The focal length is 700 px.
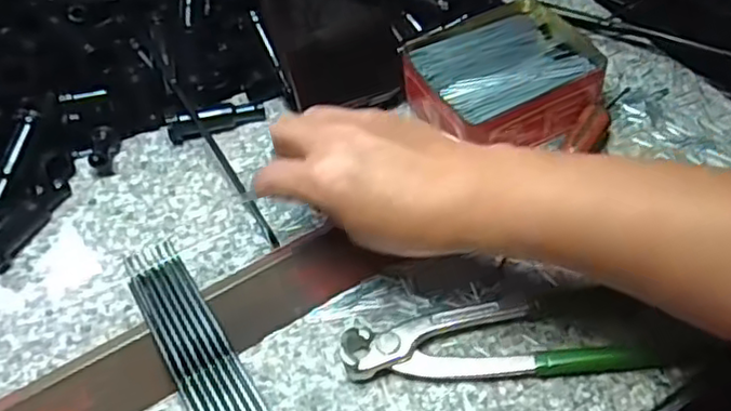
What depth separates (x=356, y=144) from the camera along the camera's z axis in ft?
1.148

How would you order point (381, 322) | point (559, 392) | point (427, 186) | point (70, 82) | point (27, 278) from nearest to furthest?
point (427, 186) < point (559, 392) < point (381, 322) < point (27, 278) < point (70, 82)

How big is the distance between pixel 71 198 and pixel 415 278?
0.788 feet

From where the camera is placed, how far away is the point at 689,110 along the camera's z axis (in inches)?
19.46

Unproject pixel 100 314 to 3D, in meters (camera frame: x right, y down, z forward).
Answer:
(-0.150, 0.061, 0.444)

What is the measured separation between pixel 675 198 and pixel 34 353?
1.167 ft

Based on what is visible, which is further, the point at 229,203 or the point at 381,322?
the point at 229,203

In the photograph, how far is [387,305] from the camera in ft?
1.380

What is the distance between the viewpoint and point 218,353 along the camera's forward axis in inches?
15.42

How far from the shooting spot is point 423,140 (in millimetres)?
353

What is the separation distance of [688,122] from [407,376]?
0.918ft

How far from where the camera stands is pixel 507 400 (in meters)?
0.376

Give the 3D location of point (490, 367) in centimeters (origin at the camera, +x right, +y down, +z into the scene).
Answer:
(6.9, 8.6, 38.1)

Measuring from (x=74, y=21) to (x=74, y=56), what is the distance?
0.027m

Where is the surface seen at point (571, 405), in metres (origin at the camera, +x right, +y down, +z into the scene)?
(0.111, 0.105, 0.370)

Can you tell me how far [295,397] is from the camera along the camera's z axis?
0.393m

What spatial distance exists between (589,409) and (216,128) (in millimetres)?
315

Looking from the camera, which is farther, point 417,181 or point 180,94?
point 180,94

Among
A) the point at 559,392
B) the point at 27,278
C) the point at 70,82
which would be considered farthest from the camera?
the point at 70,82

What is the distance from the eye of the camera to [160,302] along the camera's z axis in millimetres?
399

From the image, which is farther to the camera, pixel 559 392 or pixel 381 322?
pixel 381 322

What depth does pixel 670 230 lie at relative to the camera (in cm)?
29.8

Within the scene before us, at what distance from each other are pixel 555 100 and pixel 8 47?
1.229ft
